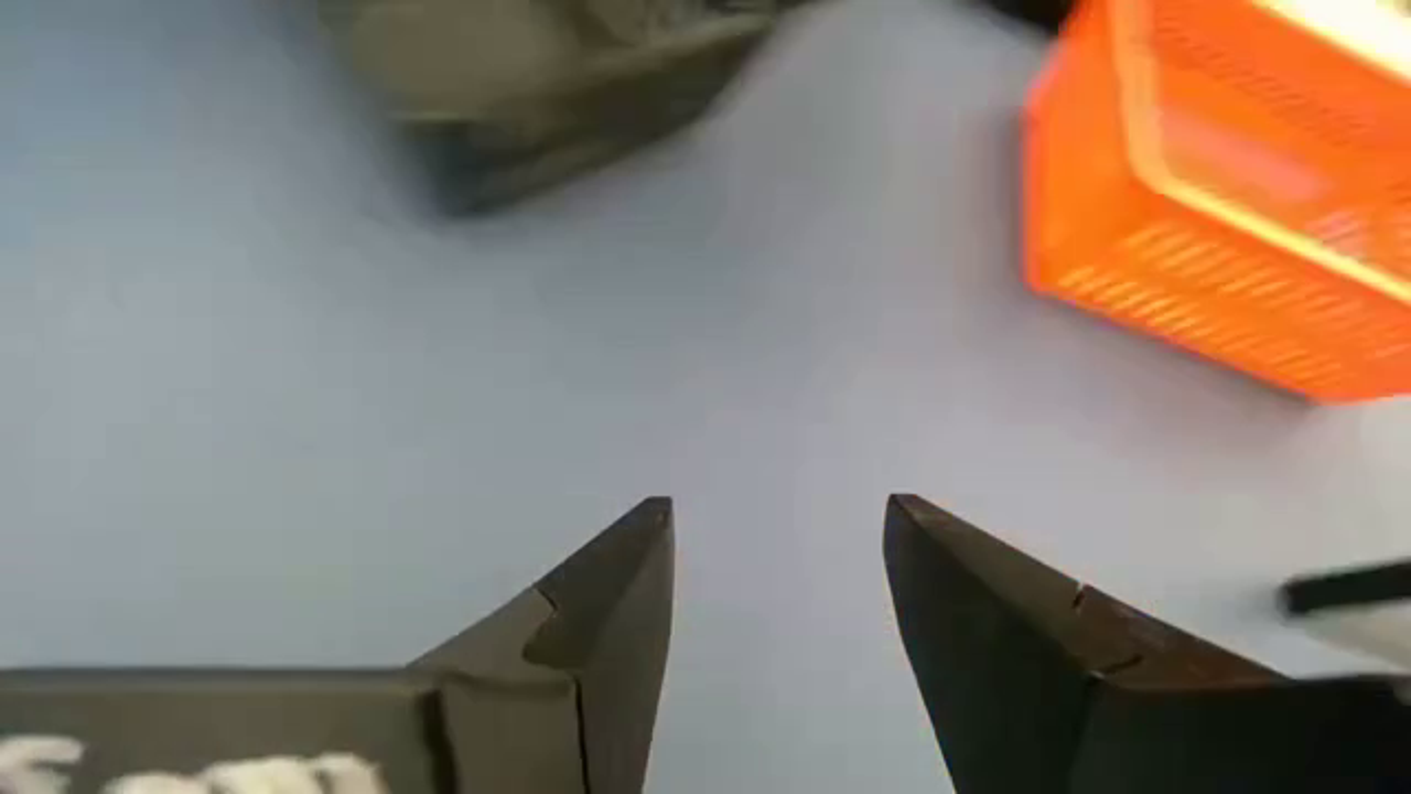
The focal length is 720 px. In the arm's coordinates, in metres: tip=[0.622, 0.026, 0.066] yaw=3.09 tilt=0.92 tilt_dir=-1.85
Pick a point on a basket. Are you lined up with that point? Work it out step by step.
Basket: pixel (1218, 124)
Where the gripper would land if lowered straight down: (683, 609)
Offset right in the image ≈ 0.191 m
Offset up in the image ≈ 0.180 m
Image right, in the arm's axes = (cos(yaw), sin(yaw)) = (cos(3.09), sin(3.09)) = (-0.999, 0.052)
Image up, in the arm's axes = (-sin(yaw), cos(yaw)) = (-0.052, -0.999)
Move = offset right * image right + offset up * image up = 0.191 * (-0.999, 0.052) + 0.180 * (-0.052, -0.999) = (-0.200, -0.170) m
New position = tip + move = (0.622, 0.026) + (-0.200, -0.170) = (0.422, -0.144) m
Distance to move = sqrt((-0.200)^2 + (-0.170)^2) = 0.262 m
Lined up (within 0.02 m)? 0.262 >= 0.02, so no
